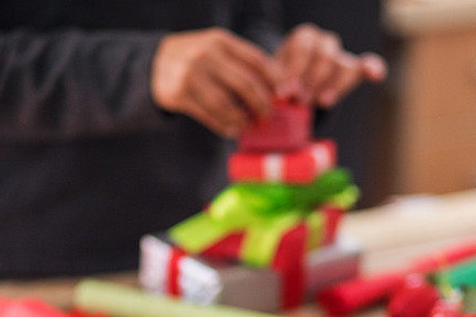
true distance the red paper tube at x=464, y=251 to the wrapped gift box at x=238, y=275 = 0.30 meters
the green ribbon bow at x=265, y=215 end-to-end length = 0.19 meters
